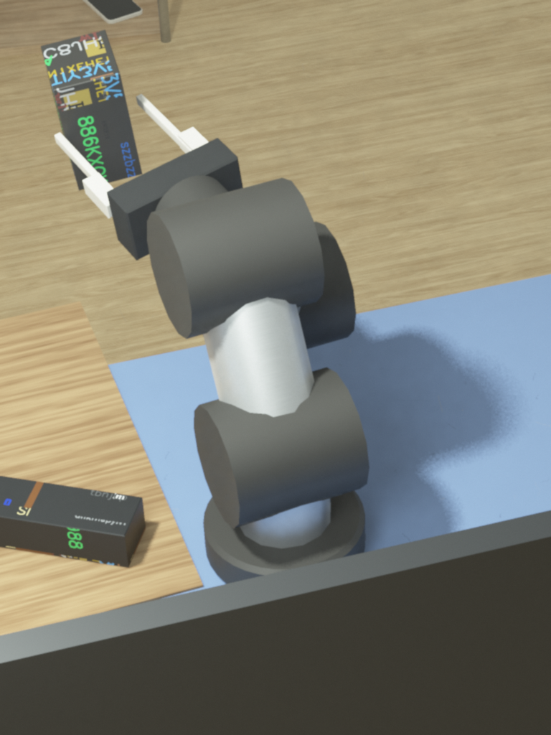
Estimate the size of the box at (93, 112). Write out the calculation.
Real size: about 13.9 cm
Opposite edges: (74, 37), (111, 182)
Size in pixels = sqrt((111 - 74)^2 + (182 - 37)^2) = 150 px
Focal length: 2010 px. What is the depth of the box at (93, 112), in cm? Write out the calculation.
Depth = focal length * real size / size in pixels = 2010 * 13.9 / 150 = 186.3 cm
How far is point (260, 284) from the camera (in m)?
1.529
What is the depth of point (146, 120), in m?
3.310
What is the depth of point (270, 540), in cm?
160.9
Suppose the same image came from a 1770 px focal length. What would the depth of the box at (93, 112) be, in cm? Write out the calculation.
Depth = focal length * real size / size in pixels = 1770 * 13.9 / 150 = 164.0 cm
